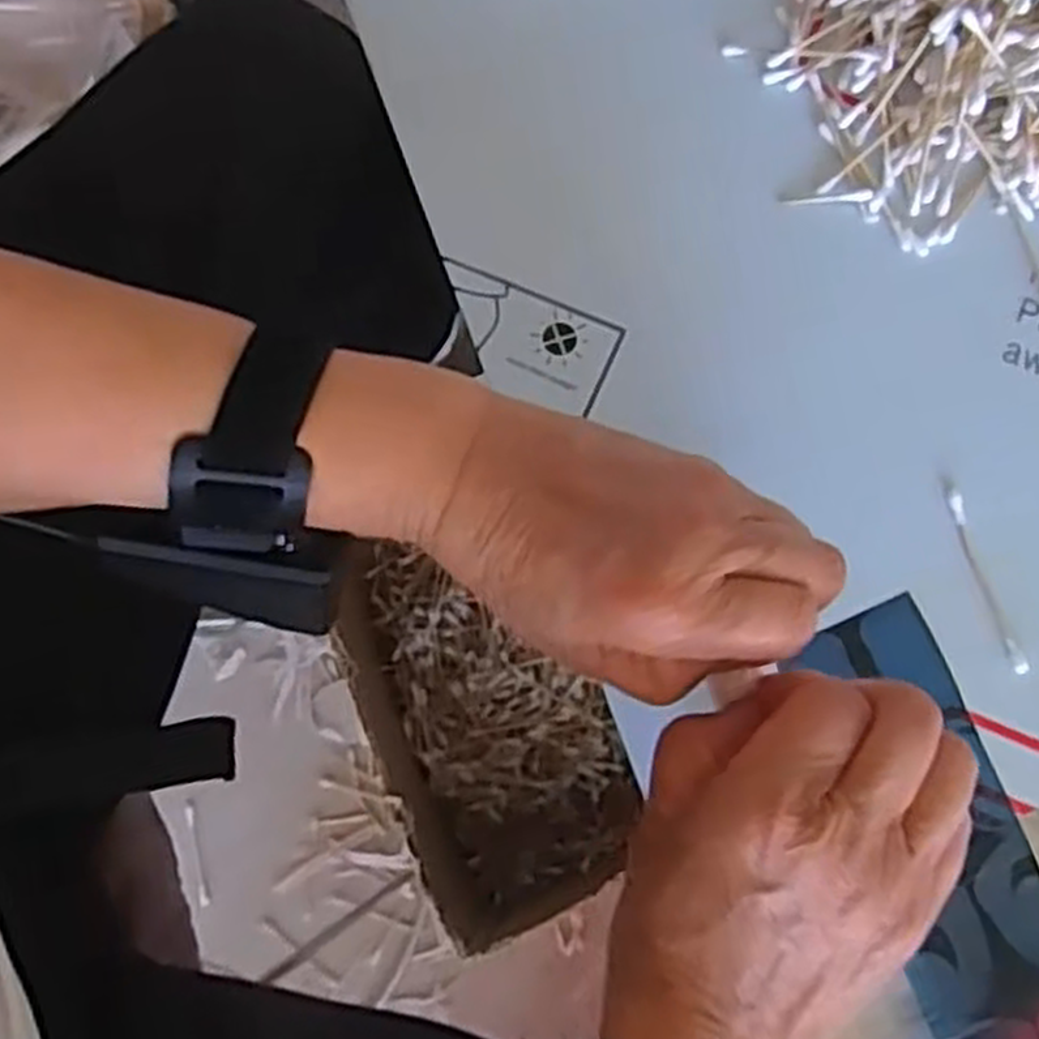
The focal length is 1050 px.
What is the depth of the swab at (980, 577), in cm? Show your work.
Edge pixels: (943, 477), (1022, 677)
Real span ~ 8.4 cm
Span in pixels = sqrt((1022 - 943)**2 + (677 - 477)**2) = 215 px
Distance from the camera = focal length * real span / span in pixels = 1050 * 8.4 / 215 = 41.0 cm
